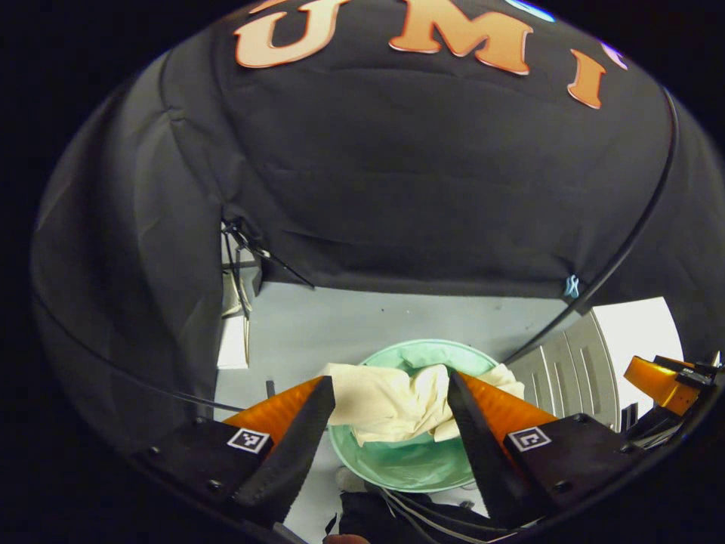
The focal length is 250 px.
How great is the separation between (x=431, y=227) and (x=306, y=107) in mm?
624

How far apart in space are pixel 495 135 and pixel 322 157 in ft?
1.670

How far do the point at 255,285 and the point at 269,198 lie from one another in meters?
0.576

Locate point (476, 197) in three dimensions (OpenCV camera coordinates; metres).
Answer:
(0.372, -0.284, 0.701)

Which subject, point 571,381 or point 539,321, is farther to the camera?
point 539,321

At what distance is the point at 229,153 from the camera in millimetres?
632

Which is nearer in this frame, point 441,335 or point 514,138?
point 514,138

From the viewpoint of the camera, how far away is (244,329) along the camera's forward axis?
3.349 ft

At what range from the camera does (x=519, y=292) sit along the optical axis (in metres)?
1.103

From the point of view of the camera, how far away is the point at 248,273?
1.205 meters

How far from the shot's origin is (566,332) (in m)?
0.493

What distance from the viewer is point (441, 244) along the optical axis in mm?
908

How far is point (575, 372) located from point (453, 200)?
72.2cm

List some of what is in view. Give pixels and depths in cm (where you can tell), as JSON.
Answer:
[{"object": "round mint-green laundry hamper", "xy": [405, 461]}, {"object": "floor", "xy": [375, 325], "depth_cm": 108.3}, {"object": "cream-coloured garment", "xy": [390, 404]}]

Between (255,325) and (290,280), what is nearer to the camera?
(255,325)

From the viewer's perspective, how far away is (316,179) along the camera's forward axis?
717 mm

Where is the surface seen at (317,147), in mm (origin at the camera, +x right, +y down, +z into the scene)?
(-143, -412, 618)

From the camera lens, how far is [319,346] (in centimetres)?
100.8
